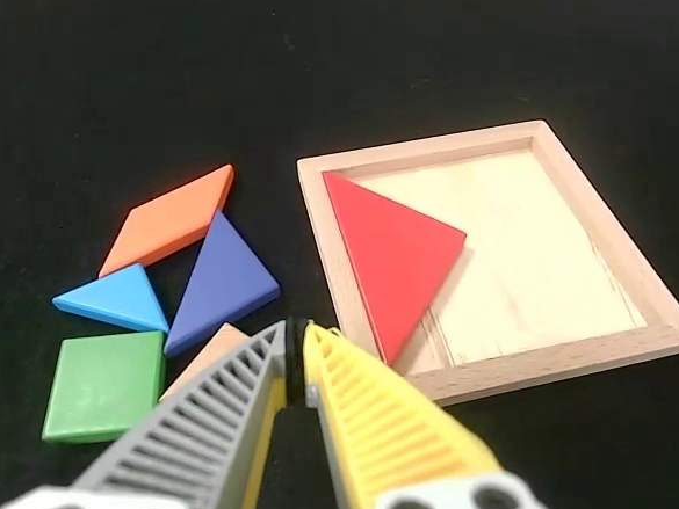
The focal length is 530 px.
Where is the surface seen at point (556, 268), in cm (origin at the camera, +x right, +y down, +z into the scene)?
(8.4, 0.5, 20.9)

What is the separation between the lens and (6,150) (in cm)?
23.6

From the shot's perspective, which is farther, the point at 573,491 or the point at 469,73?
the point at 469,73

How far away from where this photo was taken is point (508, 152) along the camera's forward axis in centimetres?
24.5

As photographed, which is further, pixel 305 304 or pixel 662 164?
pixel 662 164

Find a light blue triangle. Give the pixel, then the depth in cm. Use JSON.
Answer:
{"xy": [114, 303], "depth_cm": 18.5}

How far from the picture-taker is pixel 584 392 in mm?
183

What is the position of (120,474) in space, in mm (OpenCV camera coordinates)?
(-33, 34, 80)

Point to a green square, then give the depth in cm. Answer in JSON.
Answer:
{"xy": [102, 385], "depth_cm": 16.7}

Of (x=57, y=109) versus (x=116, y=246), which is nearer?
(x=116, y=246)

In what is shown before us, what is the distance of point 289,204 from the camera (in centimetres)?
22.4

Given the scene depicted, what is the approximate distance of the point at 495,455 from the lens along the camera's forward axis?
0.17 meters

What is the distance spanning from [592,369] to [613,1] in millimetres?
248

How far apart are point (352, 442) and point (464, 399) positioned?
0.317 ft

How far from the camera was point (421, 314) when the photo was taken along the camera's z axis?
0.19m

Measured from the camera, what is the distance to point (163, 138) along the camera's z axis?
24.4 centimetres

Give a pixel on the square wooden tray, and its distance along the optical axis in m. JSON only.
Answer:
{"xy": [634, 286], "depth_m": 0.203}

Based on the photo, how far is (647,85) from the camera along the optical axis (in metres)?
0.28

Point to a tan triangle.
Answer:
(206,355)

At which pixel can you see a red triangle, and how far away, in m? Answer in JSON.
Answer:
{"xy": [396, 256], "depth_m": 0.201}

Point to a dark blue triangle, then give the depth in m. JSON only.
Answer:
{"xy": [224, 284], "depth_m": 0.192}

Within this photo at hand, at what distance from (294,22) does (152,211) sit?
153 millimetres

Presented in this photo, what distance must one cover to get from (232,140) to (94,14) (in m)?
0.14
